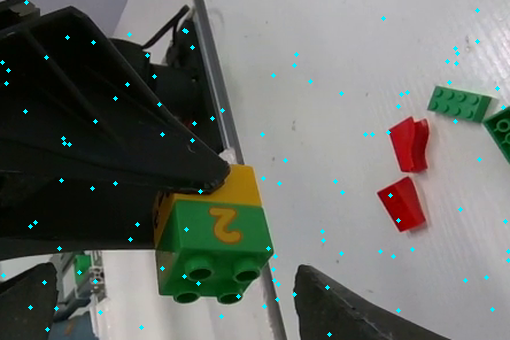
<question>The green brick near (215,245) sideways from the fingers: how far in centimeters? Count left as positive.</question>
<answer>-1.3</answer>
